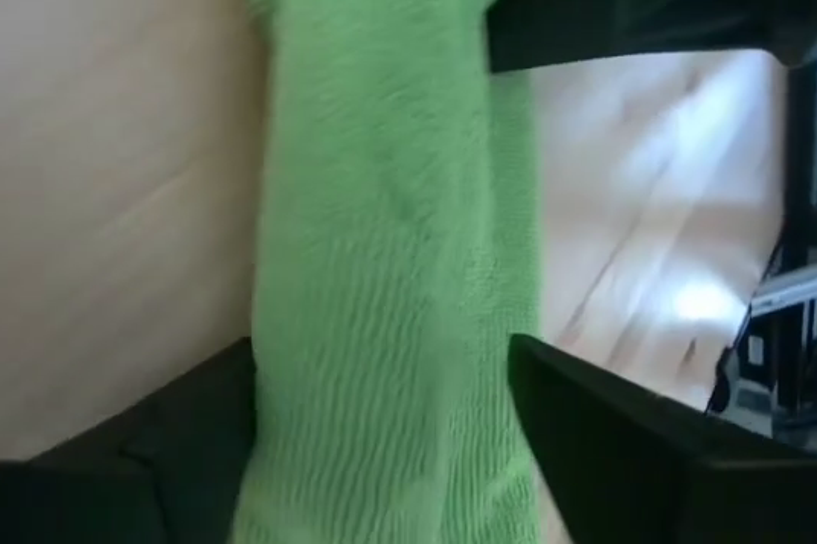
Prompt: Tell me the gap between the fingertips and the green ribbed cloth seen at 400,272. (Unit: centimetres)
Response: 2.4 cm.

